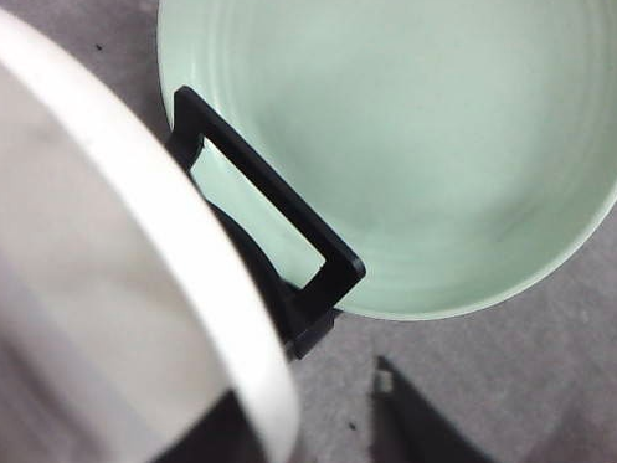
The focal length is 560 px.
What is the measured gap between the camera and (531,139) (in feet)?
0.700

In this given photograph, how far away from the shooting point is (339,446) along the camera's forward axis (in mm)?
270

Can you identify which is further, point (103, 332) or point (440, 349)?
point (440, 349)

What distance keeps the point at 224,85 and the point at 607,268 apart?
242 mm

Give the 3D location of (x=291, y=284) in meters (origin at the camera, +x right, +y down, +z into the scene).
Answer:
(-0.008, 0.026, 0.269)

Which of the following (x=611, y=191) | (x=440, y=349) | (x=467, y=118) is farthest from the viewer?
(x=440, y=349)

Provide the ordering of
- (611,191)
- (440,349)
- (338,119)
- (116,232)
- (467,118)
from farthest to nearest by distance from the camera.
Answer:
(440,349), (338,119), (467,118), (611,191), (116,232)

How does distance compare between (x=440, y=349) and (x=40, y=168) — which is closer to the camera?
(x=40, y=168)

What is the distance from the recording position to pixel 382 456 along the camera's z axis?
0.104 metres

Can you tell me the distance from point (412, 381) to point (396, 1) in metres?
0.181

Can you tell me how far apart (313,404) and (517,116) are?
16.2 centimetres

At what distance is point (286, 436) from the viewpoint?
0.099 metres

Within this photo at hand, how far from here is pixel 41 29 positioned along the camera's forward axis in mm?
316

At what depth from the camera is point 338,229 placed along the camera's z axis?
0.266 metres

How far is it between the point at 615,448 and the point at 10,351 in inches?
11.45

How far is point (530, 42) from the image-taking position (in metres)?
0.204

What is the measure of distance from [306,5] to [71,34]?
15.0 cm

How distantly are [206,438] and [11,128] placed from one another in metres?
0.079

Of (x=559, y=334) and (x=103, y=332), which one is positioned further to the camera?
(x=559, y=334)

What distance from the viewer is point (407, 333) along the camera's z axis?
0.972 feet

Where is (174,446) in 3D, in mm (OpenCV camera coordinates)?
(-21, 33, 88)

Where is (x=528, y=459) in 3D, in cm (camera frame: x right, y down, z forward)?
(11.1, 11.6, 28.3)

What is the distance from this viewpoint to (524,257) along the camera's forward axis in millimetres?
220
